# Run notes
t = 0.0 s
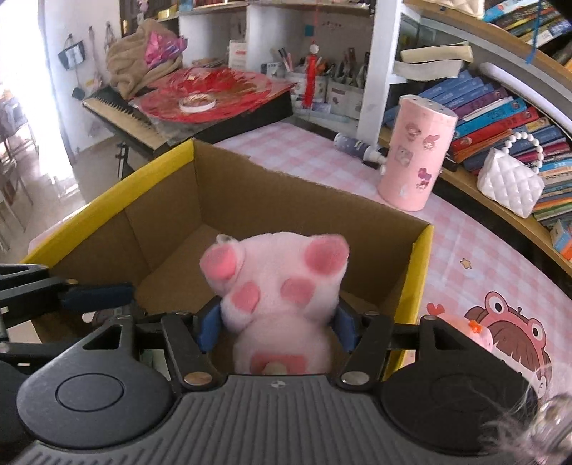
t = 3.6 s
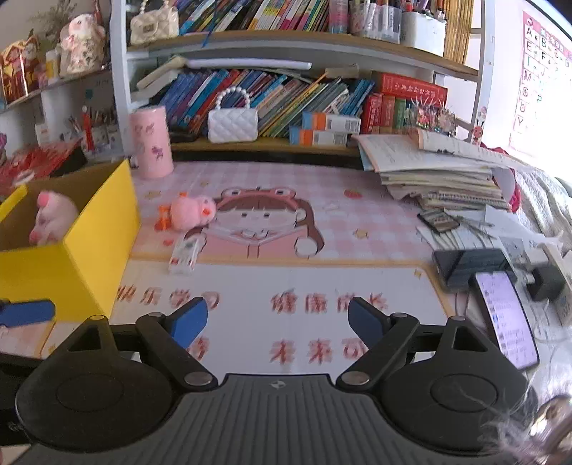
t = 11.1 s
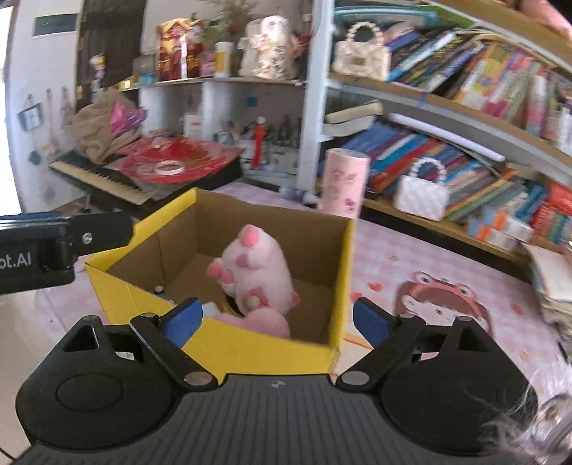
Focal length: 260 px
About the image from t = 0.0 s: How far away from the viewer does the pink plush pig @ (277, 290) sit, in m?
0.116 m
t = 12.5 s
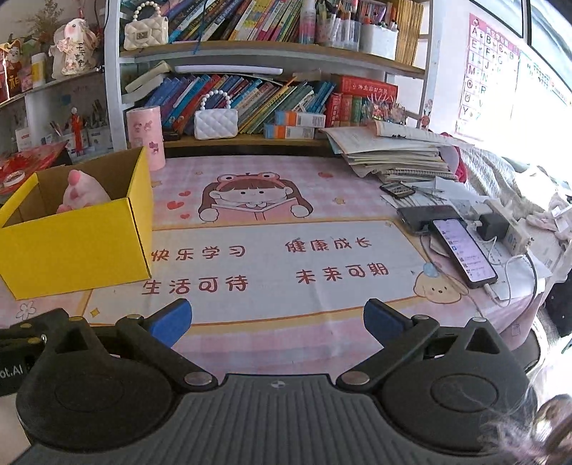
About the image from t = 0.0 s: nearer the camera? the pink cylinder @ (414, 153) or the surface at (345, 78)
the pink cylinder @ (414, 153)
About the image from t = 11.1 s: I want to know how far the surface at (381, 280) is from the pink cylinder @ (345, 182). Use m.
0.200 m
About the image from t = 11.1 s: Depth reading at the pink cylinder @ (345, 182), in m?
0.499 m
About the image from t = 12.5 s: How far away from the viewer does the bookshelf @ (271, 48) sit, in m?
0.608 m
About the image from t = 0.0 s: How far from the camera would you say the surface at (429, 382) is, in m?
0.050 m
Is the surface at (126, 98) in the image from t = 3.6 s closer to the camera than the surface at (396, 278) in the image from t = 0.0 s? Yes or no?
no
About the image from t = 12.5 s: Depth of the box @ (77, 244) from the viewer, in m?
0.248 m
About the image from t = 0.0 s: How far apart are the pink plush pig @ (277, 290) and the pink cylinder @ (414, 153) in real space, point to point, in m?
0.304 m
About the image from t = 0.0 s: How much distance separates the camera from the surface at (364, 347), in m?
0.070 m
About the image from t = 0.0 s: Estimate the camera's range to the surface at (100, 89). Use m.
0.861 m
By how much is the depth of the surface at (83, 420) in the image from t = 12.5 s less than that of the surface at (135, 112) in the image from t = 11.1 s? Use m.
0.906 m
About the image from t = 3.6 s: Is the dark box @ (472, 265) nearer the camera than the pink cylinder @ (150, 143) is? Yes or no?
yes
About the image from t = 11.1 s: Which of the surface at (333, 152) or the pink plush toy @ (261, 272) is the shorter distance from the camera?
the pink plush toy @ (261, 272)
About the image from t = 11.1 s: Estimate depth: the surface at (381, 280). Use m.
0.422 m
